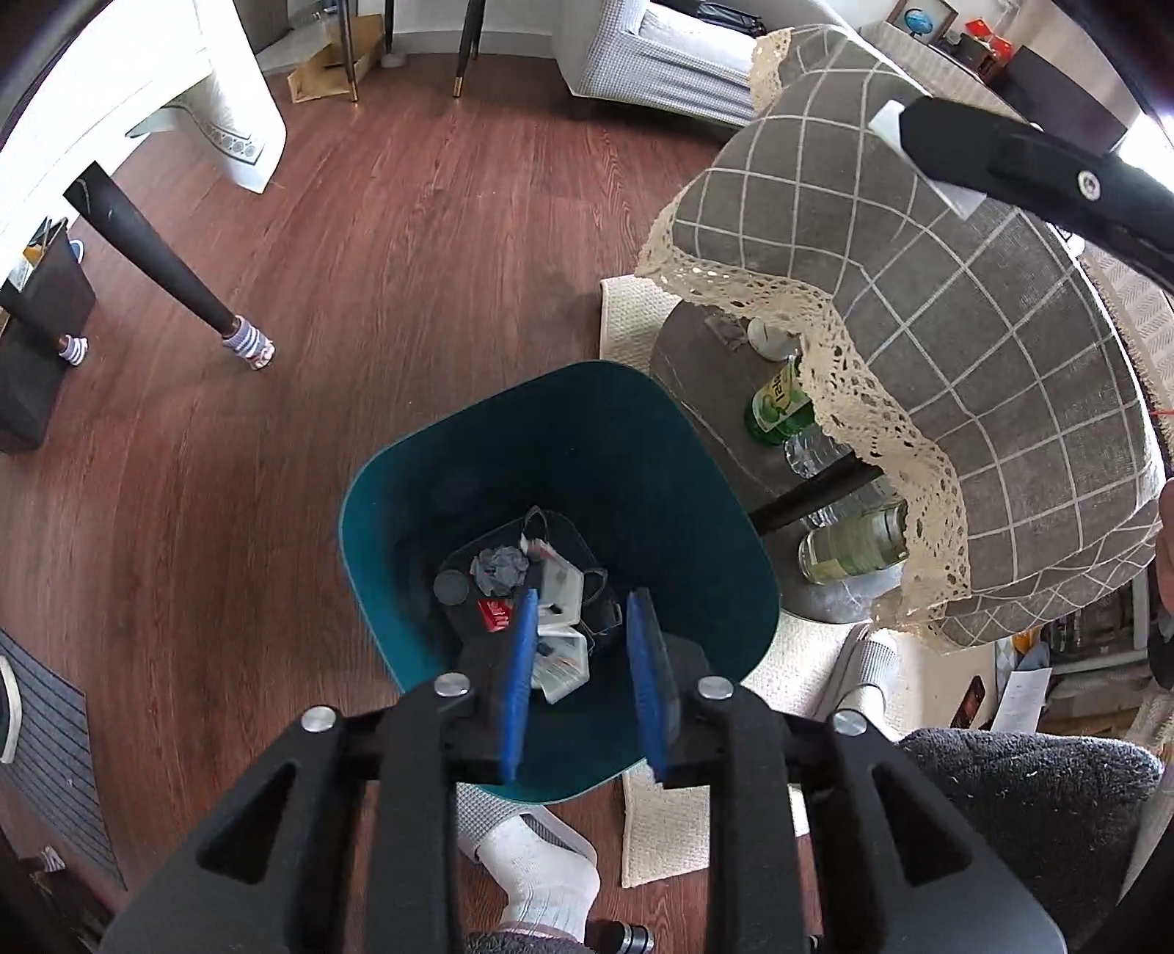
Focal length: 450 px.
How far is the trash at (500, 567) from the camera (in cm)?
48.9
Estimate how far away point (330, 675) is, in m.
0.428
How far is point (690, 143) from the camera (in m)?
0.909
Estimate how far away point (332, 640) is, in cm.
44.0
